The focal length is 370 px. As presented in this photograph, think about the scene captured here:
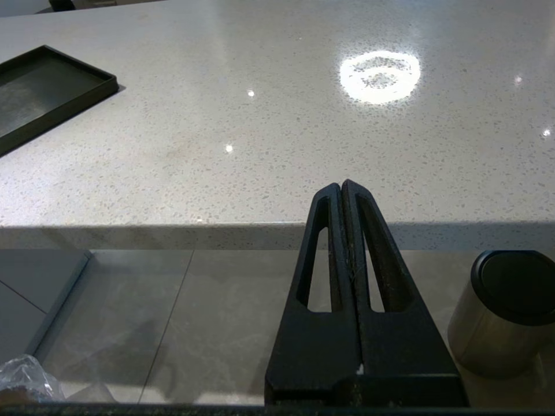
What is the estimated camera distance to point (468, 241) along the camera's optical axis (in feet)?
0.94

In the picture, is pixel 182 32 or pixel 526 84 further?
pixel 182 32

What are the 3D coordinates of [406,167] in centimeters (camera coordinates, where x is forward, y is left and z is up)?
(32.5, -11.7, 3.7)

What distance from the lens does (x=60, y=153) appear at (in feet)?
1.48

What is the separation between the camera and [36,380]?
2.807 ft

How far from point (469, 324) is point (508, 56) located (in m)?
0.66

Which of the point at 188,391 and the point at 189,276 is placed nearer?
the point at 188,391

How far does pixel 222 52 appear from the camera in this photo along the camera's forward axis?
562 millimetres

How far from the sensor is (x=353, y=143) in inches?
14.20

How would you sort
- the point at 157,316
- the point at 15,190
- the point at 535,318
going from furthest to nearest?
the point at 157,316
the point at 535,318
the point at 15,190

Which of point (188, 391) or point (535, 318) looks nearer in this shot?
point (535, 318)

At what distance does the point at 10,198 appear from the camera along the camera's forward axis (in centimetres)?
40.7

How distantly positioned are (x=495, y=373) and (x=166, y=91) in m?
0.98

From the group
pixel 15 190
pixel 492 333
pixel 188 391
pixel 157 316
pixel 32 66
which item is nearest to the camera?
pixel 15 190

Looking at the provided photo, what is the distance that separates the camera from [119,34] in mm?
691

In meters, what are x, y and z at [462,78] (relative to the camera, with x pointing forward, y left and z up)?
(0.404, -0.211, 0.148)

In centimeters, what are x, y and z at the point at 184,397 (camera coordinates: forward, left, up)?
(104.2, 25.3, -52.0)

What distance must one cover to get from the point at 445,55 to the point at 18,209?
50.4cm

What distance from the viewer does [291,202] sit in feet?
1.05

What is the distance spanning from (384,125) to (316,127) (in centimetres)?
7.0

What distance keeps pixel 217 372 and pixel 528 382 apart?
827 millimetres

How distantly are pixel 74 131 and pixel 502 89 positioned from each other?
1.640ft

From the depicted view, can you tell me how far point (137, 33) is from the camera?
0.68 metres
